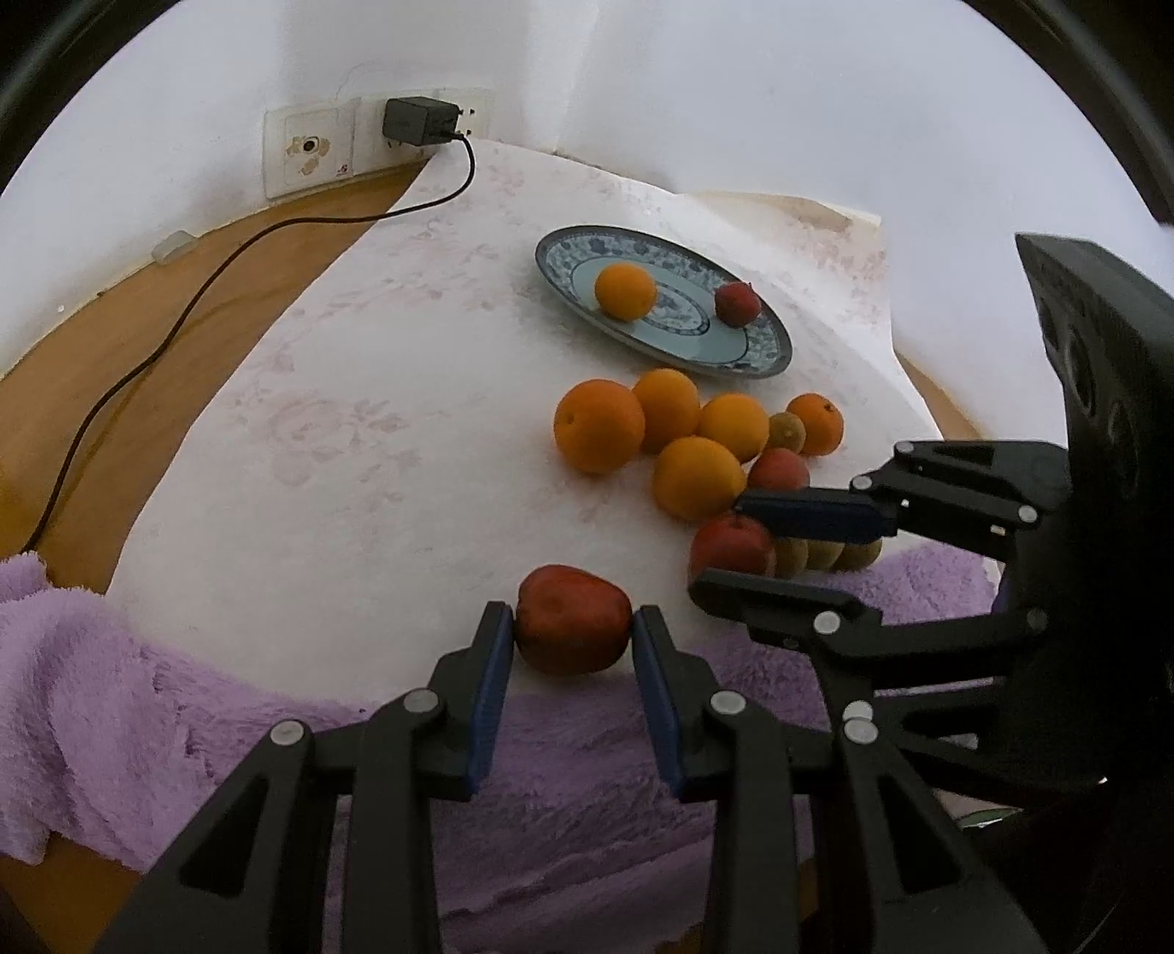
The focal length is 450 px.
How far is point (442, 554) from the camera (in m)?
0.143
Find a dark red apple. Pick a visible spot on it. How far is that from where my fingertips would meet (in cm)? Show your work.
Where the fingertips would meet: at (570, 619), depth: about 13.1 cm
Dark red apple: at (573, 617), depth: about 11.1 cm
Ahead = object depth - fingertip depth = 11.1 - 13.1 = -2.0 cm
Right of the fingertips: about 0.1 cm
Down from the fingertips: about -0.6 cm
Total distance = sqrt(ahead^2 + right^2 + down^2) = sqrt((-2.0)^2 + 0.1^2 + (-0.6)^2) = 2.1 cm
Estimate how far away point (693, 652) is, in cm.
14.3
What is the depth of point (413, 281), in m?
0.227
